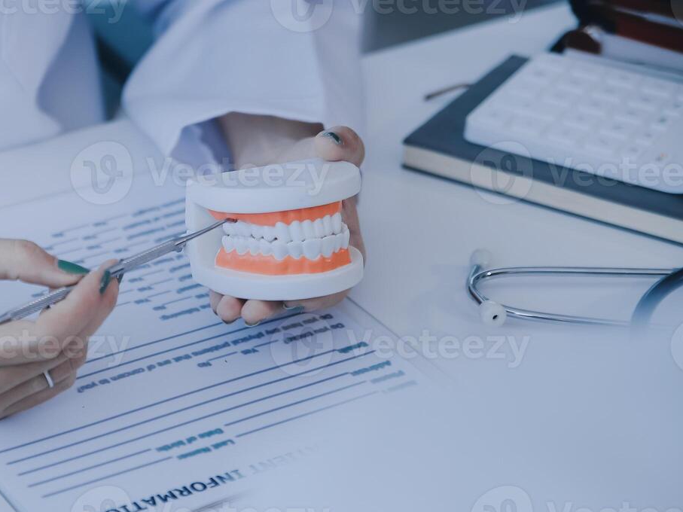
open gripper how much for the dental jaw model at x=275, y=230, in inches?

about 2.6 in

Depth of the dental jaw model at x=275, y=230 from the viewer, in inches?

about 21.2 in

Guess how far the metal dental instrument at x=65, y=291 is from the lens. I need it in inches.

about 20.8 in

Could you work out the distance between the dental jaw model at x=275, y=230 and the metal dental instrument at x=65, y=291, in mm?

about 90 mm

